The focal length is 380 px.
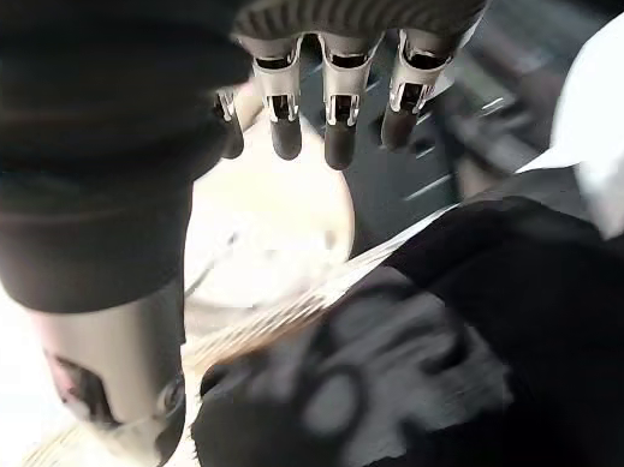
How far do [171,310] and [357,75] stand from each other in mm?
107

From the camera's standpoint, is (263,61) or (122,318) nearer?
(122,318)

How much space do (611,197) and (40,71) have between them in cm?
18.9

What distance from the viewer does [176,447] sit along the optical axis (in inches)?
3.48

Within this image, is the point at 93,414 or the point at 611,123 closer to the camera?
the point at 93,414

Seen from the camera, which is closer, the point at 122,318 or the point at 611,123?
the point at 122,318

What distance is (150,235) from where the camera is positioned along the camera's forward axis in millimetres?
59

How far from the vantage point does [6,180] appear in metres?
0.05

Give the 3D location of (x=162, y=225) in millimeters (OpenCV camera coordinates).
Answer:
(-24, -1, 60)

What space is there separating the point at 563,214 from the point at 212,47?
15.6 centimetres

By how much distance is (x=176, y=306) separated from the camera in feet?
0.24

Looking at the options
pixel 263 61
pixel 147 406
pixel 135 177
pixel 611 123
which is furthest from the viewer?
pixel 611 123

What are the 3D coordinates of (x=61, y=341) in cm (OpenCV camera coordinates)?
(-4.3, 1.9, 6.2)

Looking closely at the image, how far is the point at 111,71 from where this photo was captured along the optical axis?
44 mm

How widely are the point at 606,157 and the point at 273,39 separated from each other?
15.1 cm

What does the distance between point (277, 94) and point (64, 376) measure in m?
0.12

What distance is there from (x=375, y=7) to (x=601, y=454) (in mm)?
138

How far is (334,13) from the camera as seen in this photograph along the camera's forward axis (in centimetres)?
7.2

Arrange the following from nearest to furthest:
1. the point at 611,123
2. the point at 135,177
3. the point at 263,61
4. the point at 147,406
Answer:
the point at 135,177, the point at 147,406, the point at 263,61, the point at 611,123

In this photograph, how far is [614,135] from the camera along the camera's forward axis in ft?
0.54

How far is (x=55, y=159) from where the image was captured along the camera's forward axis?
0.05 m

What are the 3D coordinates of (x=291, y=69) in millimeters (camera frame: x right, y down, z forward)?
(-7, -58, 135)

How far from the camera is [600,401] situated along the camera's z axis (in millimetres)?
121
